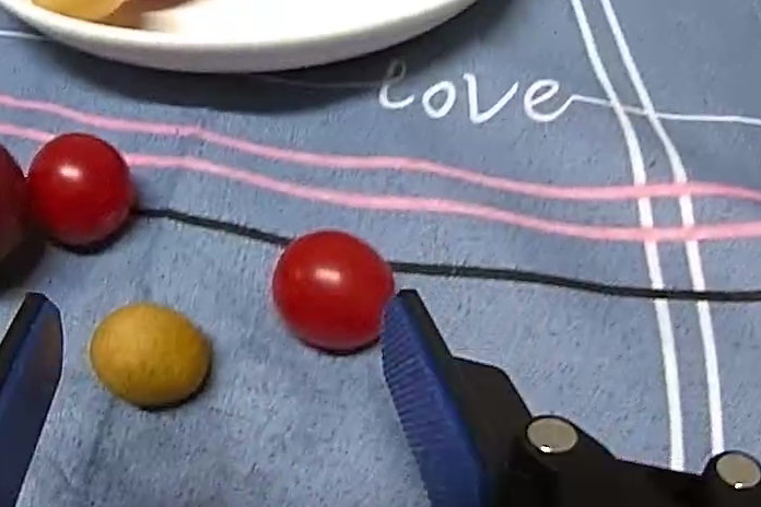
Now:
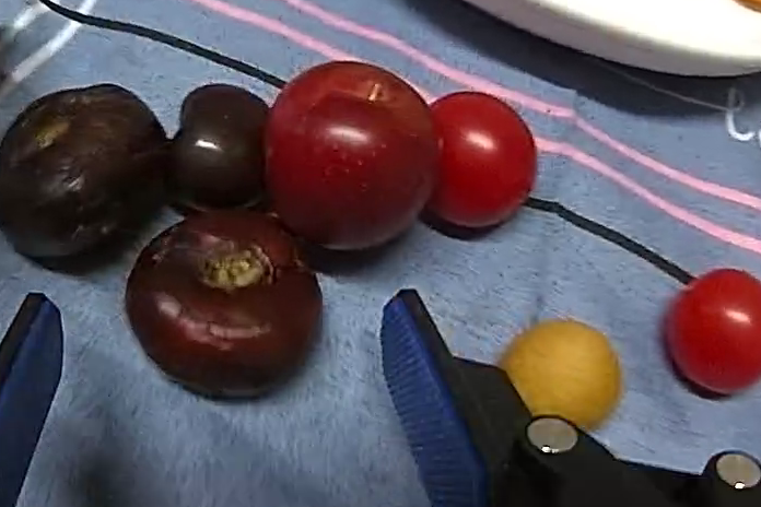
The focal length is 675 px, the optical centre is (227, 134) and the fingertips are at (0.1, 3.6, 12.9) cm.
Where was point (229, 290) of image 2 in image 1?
out of view
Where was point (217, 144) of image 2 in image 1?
out of view
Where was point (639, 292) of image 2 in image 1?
[254, 270]
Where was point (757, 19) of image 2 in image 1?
out of view
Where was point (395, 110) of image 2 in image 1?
out of view
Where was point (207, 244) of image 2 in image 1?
out of view
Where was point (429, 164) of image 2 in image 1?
[14, 198]
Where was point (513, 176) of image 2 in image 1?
[105, 194]
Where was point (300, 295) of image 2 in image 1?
out of view
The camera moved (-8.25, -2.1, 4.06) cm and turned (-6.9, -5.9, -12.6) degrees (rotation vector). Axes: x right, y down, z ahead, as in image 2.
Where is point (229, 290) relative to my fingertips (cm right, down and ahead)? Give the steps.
In image 1: out of view, so can't triangulate
Depth ≈ 13.0 cm
Right of the camera = (x - centre x) · depth / focal length = (229 - 227) · 13.0 / 675 = 0.0 cm
Down from the camera = (y - centre y) · depth / focal length = (290 - 134) · 13.0 / 675 = 3.0 cm
From the fingertips = (right, down, depth) - fingertips = (0.0, 3.0, 13.0) - (0.1, 3.6, 12.9) = (-0.1, -0.6, 0.1) cm
If I closed now, would that point be between the fingertips? yes
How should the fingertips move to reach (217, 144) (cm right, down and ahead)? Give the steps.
In image 1: out of view, so can't triangulate
Depth ≈ 15.3 cm
Right of the camera = (x - centre x) · depth / focal length = (217 - 227) · 15.3 / 675 = -0.2 cm
Down from the camera = (y - centre y) · depth / focal length = (144 - 134) · 15.3 / 675 = 0.2 cm
From the fingertips = (right, down, depth) - fingertips = (-0.2, 0.2, 15.3) - (0.1, 3.6, 12.9) = (-0.3, -3.4, 2.4) cm
If I closed now, would that point be between the fingertips? no
